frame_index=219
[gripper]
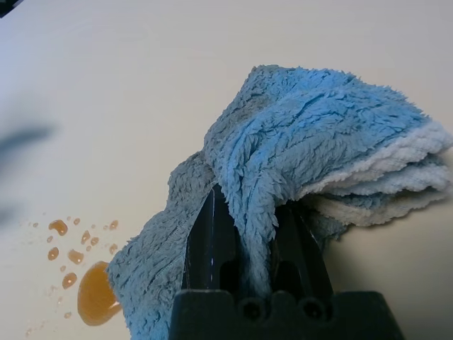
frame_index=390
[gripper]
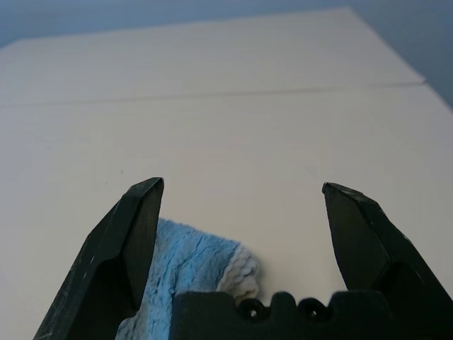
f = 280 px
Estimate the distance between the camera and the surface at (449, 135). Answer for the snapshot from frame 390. approx. 28.8 centimetres
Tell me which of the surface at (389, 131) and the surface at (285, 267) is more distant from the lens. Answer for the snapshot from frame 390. the surface at (389, 131)
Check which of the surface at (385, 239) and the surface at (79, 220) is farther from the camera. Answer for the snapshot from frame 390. the surface at (79, 220)
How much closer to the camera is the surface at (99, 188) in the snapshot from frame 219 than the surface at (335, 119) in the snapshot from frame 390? 14.4 centimetres
